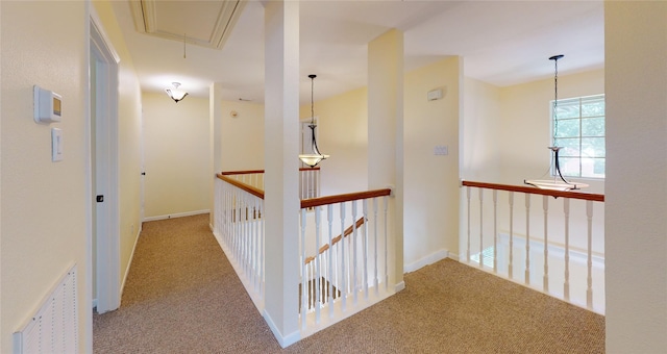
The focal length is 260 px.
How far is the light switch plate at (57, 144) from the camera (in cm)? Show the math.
Edge pixels: (56, 127), (57, 161)
Actual span ≈ 12.5 cm
Span in pixels = √((57 - 56)² + (161 - 127)²) = 34 px
Distance from the camera = focal length · actual span / span in pixels = 260 · 12.5 / 34 = 95.6 cm
